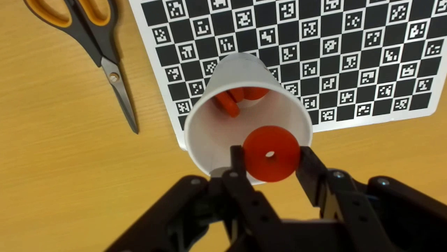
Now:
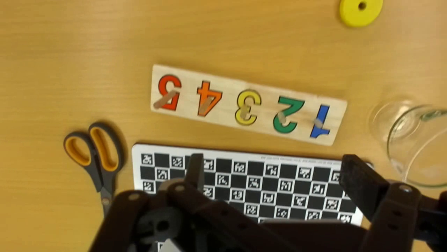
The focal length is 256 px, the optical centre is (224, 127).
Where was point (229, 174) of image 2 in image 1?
out of view
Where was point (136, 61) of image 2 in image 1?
out of view
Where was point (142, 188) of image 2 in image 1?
[154, 41]
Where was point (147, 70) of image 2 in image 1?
out of view
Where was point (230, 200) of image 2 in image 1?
[278, 22]
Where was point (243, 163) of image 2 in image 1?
out of view
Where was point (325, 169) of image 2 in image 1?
out of view
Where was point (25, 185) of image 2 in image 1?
[7, 88]
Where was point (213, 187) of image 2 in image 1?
[250, 7]
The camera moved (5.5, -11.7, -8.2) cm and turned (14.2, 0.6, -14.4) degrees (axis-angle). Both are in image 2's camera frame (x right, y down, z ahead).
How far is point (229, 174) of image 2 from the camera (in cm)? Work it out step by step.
Match in image 1: out of view, so can't triangulate
Depth by eye ~ 32.5 cm
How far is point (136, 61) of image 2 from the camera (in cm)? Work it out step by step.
Match in image 1: out of view, so can't triangulate
Depth by eye ~ 29.3 cm
